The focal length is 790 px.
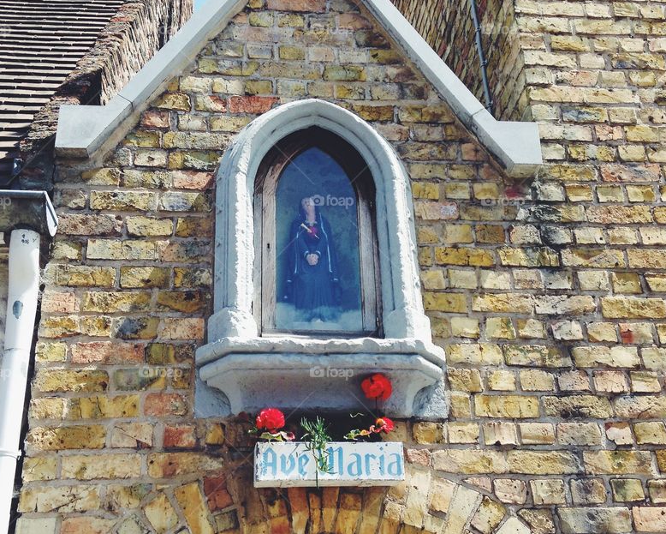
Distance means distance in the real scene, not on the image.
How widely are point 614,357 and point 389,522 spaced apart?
1527mm

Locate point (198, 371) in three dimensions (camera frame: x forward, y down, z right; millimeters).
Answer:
(3928, 520, -672)

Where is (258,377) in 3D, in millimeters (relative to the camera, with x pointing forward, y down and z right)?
(3855, 539, -362)

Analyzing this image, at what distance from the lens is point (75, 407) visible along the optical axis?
3835 millimetres

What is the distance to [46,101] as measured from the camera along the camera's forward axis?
5.21 m

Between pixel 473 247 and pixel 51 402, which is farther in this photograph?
pixel 473 247

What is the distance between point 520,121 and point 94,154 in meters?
2.65

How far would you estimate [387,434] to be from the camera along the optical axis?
3925 millimetres

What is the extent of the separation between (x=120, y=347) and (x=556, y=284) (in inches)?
94.3

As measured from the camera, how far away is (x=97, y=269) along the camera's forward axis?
418 cm

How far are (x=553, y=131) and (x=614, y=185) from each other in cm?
50

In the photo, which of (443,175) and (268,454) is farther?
(443,175)

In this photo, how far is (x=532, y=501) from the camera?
3.89 meters

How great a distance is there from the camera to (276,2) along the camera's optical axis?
16.9 feet

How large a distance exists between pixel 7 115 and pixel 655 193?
4047 millimetres

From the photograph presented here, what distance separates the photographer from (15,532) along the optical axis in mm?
3565

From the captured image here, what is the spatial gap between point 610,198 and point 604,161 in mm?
263

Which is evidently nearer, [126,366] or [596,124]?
[126,366]

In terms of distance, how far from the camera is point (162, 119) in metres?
4.64

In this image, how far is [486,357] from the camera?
4.21 m

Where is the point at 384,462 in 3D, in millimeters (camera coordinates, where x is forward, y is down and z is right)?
(3736, 921, 244)
